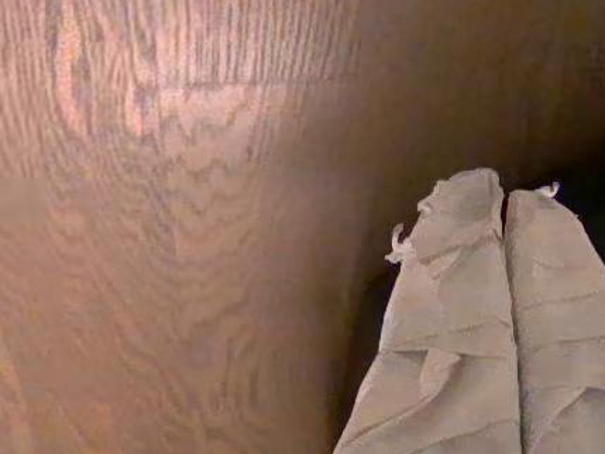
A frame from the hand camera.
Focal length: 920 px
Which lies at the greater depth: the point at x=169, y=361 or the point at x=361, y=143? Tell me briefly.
The point at x=169, y=361 is further.
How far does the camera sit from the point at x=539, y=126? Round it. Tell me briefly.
The camera is 0.65 metres from the point at x=539, y=126.
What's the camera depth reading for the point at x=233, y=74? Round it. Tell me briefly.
The point at x=233, y=74 sits about 0.59 metres away.
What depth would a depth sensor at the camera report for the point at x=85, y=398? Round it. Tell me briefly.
It's roughly 0.78 metres from the lens.
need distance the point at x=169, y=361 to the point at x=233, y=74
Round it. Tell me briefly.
About 0.27 metres apart.
